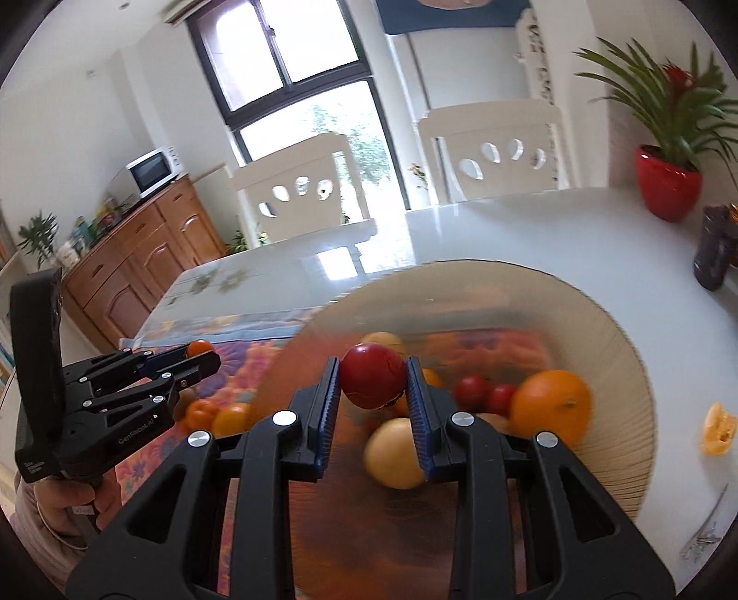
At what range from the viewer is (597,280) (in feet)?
0.870

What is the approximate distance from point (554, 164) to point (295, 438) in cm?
73.0

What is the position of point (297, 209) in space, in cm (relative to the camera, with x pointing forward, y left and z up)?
(72.2, 19.0, 23.1)

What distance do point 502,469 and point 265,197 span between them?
79.6 centimetres

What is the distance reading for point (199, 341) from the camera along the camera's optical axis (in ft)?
0.632

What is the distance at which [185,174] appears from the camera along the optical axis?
4.955 ft

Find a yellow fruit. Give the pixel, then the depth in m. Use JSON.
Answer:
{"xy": [396, 454], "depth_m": 0.155}

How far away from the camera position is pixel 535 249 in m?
0.341

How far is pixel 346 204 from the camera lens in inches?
28.20

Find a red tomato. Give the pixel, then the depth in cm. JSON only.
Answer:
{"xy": [373, 383], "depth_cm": 10.9}

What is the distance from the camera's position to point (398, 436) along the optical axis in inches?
6.39

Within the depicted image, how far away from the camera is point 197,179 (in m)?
1.684

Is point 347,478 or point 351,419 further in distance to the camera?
point 351,419

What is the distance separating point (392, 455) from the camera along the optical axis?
156 millimetres

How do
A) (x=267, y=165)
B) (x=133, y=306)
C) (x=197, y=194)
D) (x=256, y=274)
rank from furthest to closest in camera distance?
(x=197, y=194) → (x=133, y=306) → (x=267, y=165) → (x=256, y=274)

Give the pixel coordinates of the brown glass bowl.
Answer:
[614, 351]

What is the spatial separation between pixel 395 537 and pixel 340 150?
0.730m

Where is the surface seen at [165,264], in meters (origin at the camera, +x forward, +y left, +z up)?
(1.342, 1.181, 0.187)

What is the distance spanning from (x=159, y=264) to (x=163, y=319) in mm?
1095
